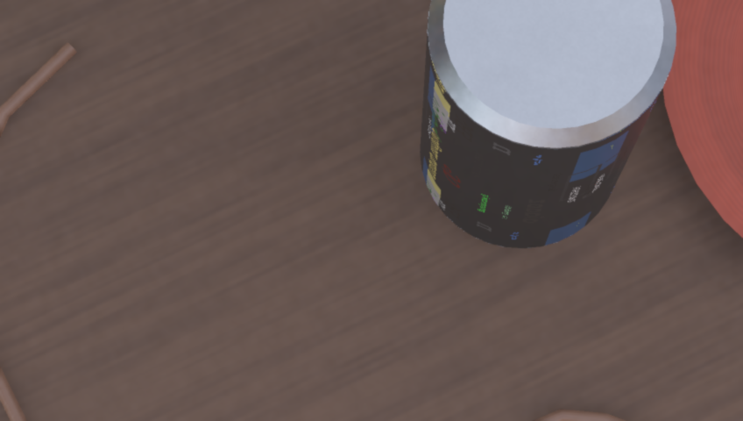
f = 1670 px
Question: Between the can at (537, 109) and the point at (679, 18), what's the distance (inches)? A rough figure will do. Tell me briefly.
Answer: approx 5 inches

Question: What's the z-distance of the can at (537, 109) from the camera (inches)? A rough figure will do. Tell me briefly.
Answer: It's about 17 inches away.

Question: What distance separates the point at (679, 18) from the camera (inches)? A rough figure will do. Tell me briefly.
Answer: About 22 inches.

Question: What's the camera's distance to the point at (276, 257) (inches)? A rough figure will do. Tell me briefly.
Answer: 22 inches.

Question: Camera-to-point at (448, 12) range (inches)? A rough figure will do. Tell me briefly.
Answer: Depth: 17 inches.

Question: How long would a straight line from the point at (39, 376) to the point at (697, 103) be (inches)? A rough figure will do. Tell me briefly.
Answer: About 9 inches, straight-line.

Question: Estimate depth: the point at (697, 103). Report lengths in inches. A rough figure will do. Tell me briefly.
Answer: The camera is 22 inches from the point at (697, 103).

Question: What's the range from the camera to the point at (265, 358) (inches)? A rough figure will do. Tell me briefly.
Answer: It's roughly 21 inches from the lens.

